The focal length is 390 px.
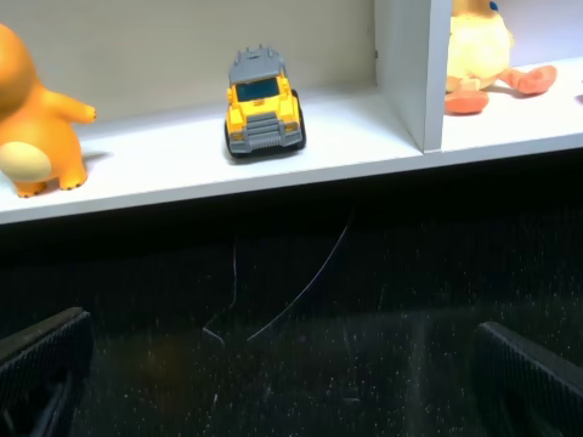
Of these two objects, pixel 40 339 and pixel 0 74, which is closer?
pixel 40 339

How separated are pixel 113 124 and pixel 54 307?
22.1 cm

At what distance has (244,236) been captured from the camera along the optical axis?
0.393 meters

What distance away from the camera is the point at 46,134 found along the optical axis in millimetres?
300

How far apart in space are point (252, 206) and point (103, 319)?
0.190 metres

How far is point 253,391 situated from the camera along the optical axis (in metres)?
0.251

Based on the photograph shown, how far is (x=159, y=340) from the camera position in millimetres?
296

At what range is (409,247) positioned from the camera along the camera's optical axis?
347mm

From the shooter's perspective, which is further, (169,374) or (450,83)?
(450,83)

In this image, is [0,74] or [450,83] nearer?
[0,74]

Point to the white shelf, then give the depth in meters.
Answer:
(160, 170), 0.329 meters

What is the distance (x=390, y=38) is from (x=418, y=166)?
134mm

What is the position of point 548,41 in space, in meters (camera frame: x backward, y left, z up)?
(-0.396, -0.246, 0.170)

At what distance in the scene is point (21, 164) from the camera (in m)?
0.298

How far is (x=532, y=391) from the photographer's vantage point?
0.253 feet

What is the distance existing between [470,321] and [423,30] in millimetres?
198

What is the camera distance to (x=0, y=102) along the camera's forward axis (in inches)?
10.89

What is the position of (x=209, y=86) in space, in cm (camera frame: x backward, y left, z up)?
(-44.5, 9.4, 15.1)

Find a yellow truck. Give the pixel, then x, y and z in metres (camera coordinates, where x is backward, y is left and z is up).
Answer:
[264, 103], at (-0.306, 0.022, 0.089)
